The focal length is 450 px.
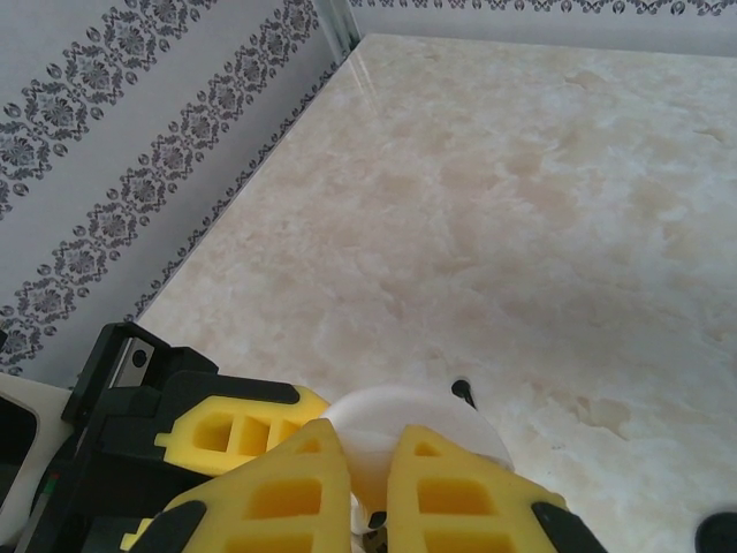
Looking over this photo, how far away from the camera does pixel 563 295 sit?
1.363 feet

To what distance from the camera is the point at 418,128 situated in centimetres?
59.0

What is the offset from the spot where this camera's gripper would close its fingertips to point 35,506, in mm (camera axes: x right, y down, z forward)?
(-91, 26, 28)

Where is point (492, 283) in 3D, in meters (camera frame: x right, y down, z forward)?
(0.121, 0.003, 0.445)

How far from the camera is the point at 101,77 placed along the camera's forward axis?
515 mm

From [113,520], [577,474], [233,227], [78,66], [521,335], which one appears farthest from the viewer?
[233,227]

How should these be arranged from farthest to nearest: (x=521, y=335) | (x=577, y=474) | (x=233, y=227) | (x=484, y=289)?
(x=233, y=227)
(x=484, y=289)
(x=521, y=335)
(x=577, y=474)

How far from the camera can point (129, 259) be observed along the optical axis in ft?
2.012

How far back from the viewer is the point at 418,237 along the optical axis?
19.73 inches

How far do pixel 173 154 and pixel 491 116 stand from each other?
1.390ft

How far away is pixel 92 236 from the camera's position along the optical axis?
0.565m

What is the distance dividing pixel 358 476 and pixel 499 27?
2.235 feet

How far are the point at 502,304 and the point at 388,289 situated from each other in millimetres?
118

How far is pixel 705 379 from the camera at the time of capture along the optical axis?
0.346 metres

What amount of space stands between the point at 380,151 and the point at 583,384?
37.2 cm

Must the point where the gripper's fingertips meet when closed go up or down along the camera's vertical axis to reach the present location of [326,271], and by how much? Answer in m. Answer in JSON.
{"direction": "up", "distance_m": 0.047}

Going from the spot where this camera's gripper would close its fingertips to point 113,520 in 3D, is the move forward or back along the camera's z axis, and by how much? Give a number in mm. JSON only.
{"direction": "forward", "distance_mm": 22}

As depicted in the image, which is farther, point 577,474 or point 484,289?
point 484,289

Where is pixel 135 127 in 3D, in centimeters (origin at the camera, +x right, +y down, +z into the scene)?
(-29.2, -19.3, 56.3)

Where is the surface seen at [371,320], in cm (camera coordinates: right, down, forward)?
(0.3, 4.1, 46.8)

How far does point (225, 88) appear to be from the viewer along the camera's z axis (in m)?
0.645

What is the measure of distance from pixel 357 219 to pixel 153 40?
331mm

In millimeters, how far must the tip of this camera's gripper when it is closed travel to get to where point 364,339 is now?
367

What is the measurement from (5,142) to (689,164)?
0.692m

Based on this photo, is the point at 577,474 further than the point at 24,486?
Yes

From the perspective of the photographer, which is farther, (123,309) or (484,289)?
(123,309)

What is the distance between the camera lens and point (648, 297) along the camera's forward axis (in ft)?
1.279
